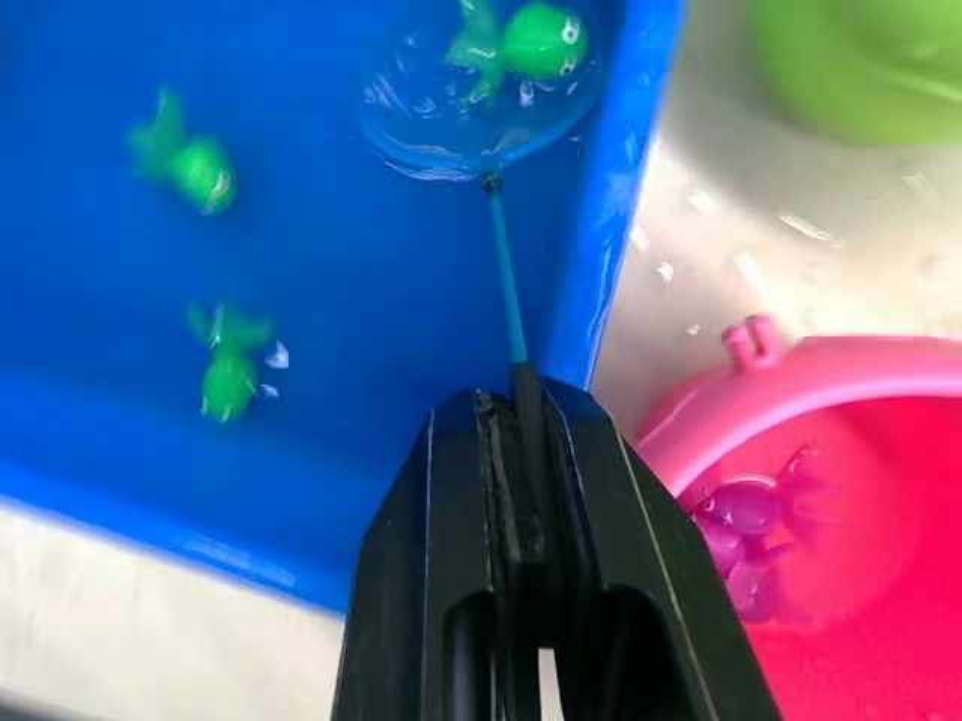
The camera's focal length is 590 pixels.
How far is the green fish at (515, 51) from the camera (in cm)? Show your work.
Actual span ≈ 3.7 cm
Endpoints: (448, 51), (586, 51)
Span in pixels = 586 - 448 = 138 px
Depth = focal length × actual span / span in pixels = 590 × 3.7 / 138 = 15.8 cm
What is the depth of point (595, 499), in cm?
6.3
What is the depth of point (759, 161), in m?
0.175
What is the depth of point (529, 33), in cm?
14.6
